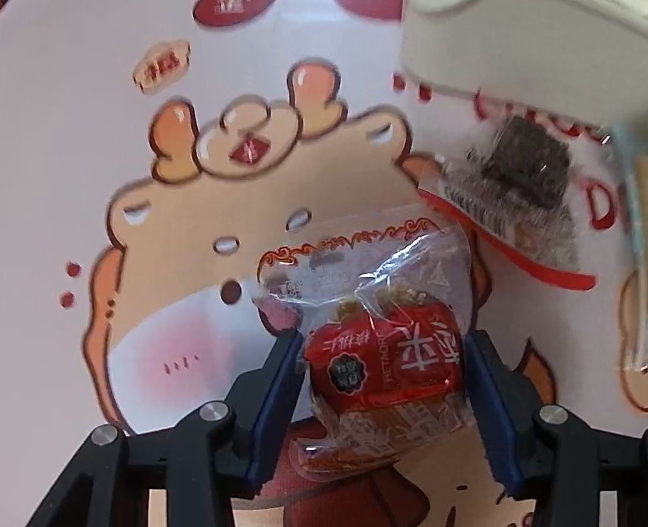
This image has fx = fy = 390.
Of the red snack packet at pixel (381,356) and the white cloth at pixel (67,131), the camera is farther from the white cloth.
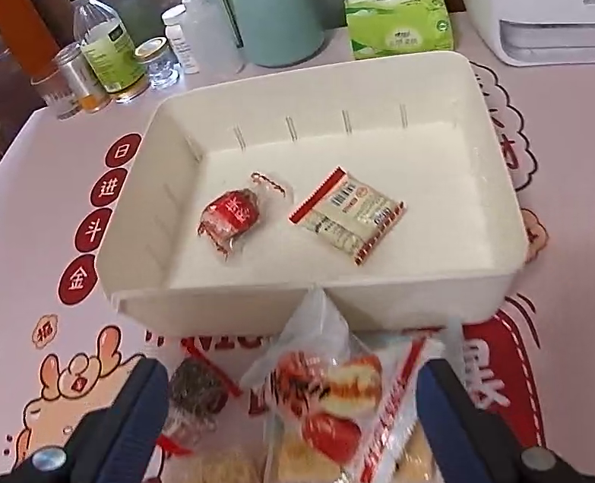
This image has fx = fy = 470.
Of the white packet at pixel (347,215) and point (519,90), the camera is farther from point (519,90).
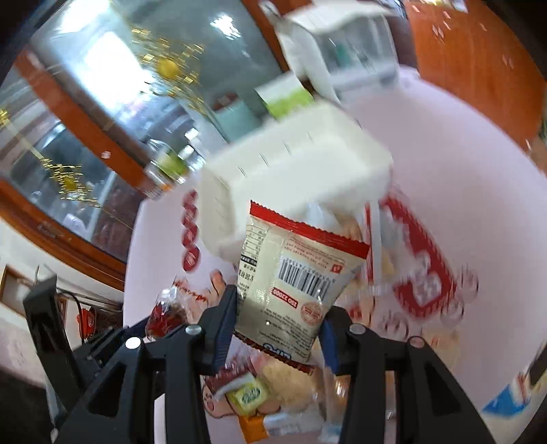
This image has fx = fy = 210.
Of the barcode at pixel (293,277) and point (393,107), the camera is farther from point (393,107).
